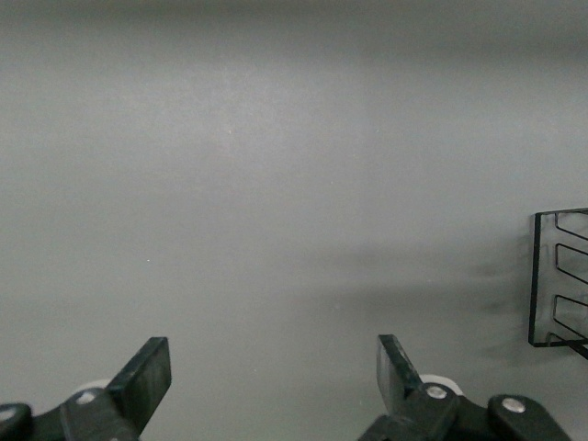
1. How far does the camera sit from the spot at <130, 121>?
Seen from the camera, the spot at <130, 121> lies at a depth of 559mm.
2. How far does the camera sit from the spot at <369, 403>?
Seen from the camera, the spot at <369, 403> lies at a depth of 627mm.
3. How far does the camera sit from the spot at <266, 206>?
Seen from the camera, the spot at <266, 206> lies at a depth of 574mm.
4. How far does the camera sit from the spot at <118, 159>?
Seen from the camera, the spot at <118, 159> lies at a depth of 569mm.
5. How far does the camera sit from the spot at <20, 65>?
Seen from the camera, the spot at <20, 65> lies at a depth of 550mm.
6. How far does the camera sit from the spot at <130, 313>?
Seen from the camera, the spot at <130, 313> lies at a depth of 613mm.
